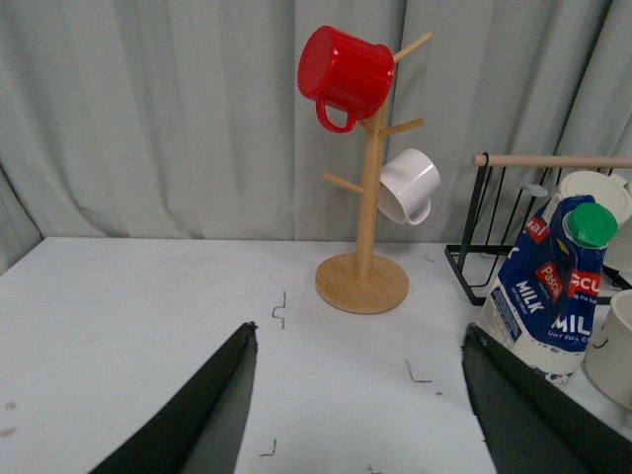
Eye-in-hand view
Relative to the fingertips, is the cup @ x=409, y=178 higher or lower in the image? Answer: Higher.
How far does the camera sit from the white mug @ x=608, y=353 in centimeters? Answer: 37.7 cm.
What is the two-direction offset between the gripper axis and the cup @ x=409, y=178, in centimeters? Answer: 10.0 cm right, 9.4 cm down.
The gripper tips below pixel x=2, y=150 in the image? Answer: Yes.
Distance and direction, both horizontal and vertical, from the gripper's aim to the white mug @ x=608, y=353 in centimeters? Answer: 27.4 cm right, 21.1 cm down.
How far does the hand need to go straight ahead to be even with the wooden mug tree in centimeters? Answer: 34.8 cm.
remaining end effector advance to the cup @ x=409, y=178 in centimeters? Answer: 35.7 cm.
